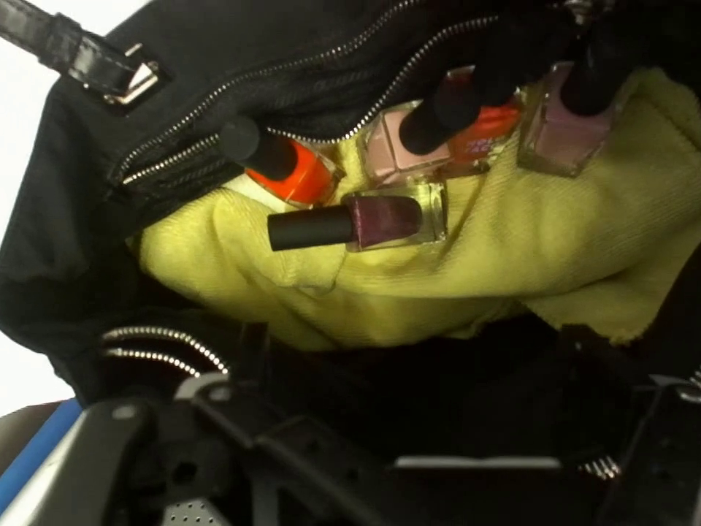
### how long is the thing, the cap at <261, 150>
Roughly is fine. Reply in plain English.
Roughly 0.03 metres.

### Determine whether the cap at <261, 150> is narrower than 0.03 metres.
Yep.

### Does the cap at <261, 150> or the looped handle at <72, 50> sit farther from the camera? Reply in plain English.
The more distant is the cap.

